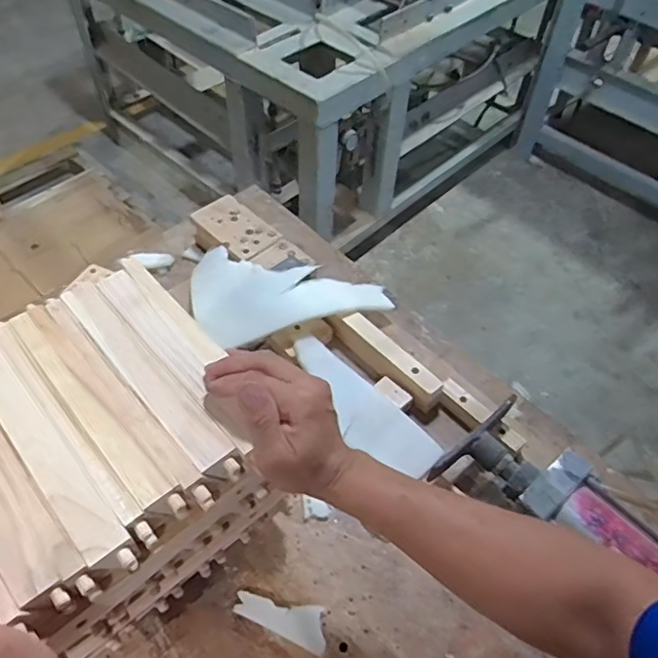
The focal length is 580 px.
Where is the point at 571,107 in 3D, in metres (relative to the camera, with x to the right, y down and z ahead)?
(0.924, -0.843, 2.247)

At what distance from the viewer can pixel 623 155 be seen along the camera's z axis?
2147 mm

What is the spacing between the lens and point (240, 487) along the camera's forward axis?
0.512 meters

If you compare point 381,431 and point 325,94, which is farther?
point 325,94

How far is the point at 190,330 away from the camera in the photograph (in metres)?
0.551

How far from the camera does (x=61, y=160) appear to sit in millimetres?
2266

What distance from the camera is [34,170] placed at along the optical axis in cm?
225.6

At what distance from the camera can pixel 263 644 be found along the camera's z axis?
0.593 m

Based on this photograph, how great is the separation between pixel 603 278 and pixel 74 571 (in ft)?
6.498

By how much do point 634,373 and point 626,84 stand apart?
3.196ft

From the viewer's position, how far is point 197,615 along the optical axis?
60.7 centimetres

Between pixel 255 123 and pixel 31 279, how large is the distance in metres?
0.880

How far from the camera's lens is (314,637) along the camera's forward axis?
23.52 inches

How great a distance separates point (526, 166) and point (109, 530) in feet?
7.954

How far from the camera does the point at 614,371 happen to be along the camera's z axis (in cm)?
173.7

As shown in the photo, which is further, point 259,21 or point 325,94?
point 259,21

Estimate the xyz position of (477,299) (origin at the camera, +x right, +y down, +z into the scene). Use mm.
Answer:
(513, -102, 2008)

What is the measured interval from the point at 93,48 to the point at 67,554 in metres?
2.314

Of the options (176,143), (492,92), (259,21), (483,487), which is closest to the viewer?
(483,487)

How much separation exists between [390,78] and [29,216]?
4.255 feet

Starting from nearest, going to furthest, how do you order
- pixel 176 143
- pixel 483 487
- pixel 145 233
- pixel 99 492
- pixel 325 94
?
1. pixel 99 492
2. pixel 483 487
3. pixel 325 94
4. pixel 145 233
5. pixel 176 143

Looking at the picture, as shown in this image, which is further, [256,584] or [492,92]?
[492,92]

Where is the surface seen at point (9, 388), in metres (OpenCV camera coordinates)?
(-0.284, 0.053, 0.501)
